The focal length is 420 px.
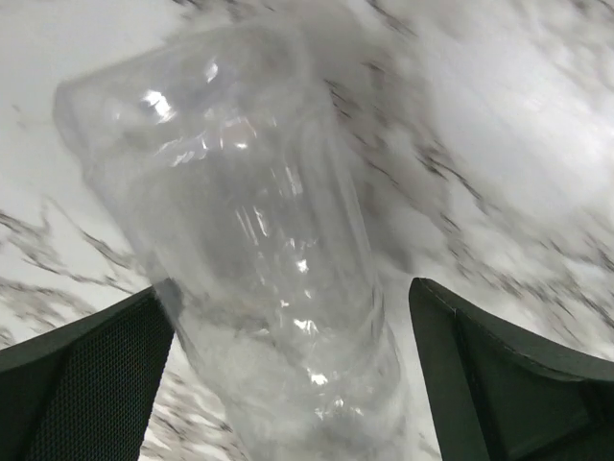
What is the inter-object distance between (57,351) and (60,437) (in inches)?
0.63

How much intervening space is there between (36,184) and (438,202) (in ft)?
0.495

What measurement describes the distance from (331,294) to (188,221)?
0.197ft

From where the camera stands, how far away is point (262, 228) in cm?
15.1

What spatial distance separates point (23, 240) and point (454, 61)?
17.8 centimetres

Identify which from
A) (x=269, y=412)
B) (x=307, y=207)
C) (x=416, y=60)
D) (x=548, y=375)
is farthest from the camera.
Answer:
(x=269, y=412)

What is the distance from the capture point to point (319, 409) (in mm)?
188

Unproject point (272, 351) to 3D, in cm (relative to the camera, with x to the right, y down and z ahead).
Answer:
(-1.4, 5.0, 17.0)

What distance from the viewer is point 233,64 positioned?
12.9 cm

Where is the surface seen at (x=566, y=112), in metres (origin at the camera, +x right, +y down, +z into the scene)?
(0.080, -0.036, 0.125)

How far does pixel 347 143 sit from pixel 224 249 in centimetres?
6.0

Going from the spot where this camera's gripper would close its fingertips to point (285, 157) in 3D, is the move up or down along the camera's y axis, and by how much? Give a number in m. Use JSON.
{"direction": "up", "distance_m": 0.044}

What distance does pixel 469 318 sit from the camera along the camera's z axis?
0.333ft

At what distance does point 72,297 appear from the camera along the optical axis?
0.185 m

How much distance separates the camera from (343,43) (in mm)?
125

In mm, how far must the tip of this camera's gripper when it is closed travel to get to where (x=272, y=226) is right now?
23

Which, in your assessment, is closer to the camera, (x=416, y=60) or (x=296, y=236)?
(x=416, y=60)

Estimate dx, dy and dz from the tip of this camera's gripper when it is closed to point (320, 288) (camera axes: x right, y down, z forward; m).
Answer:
(0.010, 0.002, 0.011)

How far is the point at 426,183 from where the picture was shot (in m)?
0.141

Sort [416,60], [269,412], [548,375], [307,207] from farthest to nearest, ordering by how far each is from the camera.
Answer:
[269,412]
[307,207]
[416,60]
[548,375]

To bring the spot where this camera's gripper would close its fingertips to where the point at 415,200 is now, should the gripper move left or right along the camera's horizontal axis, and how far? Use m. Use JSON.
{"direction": "right", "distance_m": 0.043}

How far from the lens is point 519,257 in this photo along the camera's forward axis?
0.149m

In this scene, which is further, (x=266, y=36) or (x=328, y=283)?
(x=328, y=283)

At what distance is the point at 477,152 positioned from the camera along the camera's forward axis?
13.4 cm

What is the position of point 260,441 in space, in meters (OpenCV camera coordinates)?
(-0.023, 0.104, 0.202)

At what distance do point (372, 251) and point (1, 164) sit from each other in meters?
0.144
